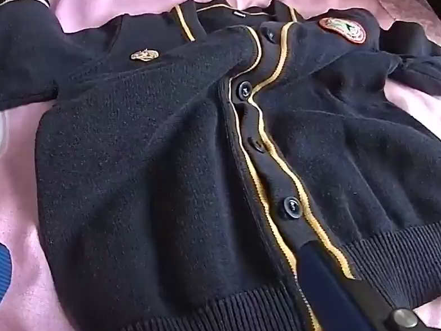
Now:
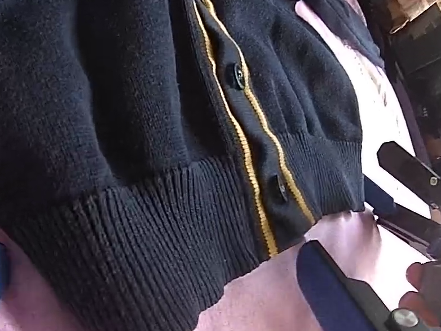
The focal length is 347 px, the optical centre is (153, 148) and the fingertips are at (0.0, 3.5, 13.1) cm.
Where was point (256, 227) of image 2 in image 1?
out of view
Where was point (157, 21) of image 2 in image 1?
[201, 190]
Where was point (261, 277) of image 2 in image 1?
out of view
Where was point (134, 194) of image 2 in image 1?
[182, 321]
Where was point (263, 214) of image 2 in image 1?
[317, 325]
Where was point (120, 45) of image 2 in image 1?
[173, 218]
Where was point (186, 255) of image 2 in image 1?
out of view
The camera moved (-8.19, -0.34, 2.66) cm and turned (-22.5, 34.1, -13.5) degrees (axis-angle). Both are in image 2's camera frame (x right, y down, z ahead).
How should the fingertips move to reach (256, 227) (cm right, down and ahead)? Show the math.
Same point in image 1: out of view, so can't triangulate
Depth by eye ≈ 14.4 cm
Right of the camera ≈ 4.5 cm
Down from the camera ≈ 3.4 cm
From the fingertips = (right, down, depth) − fingertips = (4.5, 3.4, 14.4) − (0.0, 3.5, 13.1) = (4.5, -0.1, 1.3) cm
Would the fingertips close on that exact spot? maybe
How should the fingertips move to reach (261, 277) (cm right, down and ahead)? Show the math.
Same point in image 1: out of view, so can't triangulate
Depth by eye ≈ 14.7 cm
Right of the camera ≈ 5.0 cm
Down from the camera ≈ 6.0 cm
From the fingertips = (right, down, depth) − fingertips = (5.0, 6.0, 14.7) − (0.0, 3.5, 13.1) = (5.0, 2.5, 1.6) cm
Would the fingertips close on that exact spot? no
